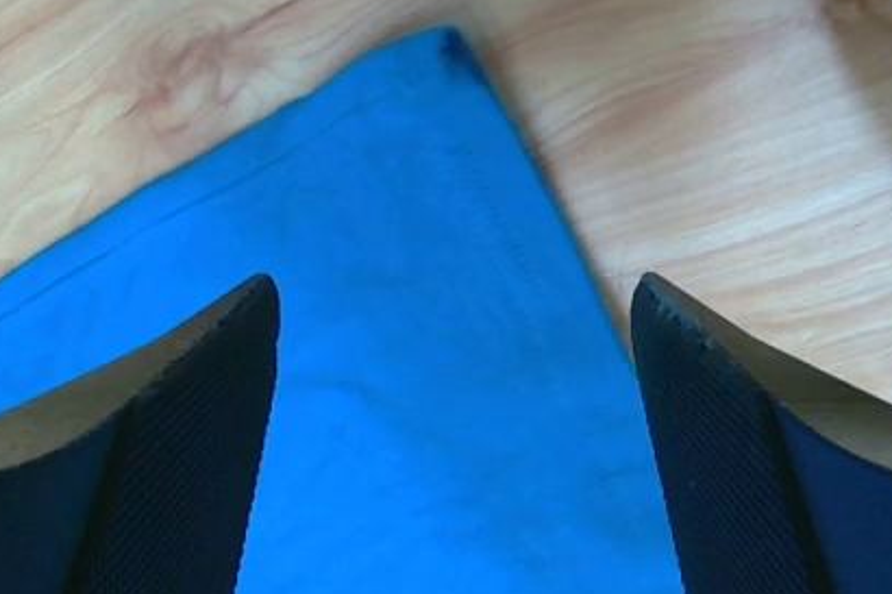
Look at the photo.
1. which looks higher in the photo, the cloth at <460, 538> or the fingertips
the fingertips
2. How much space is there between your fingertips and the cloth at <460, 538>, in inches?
about 4.8 inches
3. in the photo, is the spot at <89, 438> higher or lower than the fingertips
lower
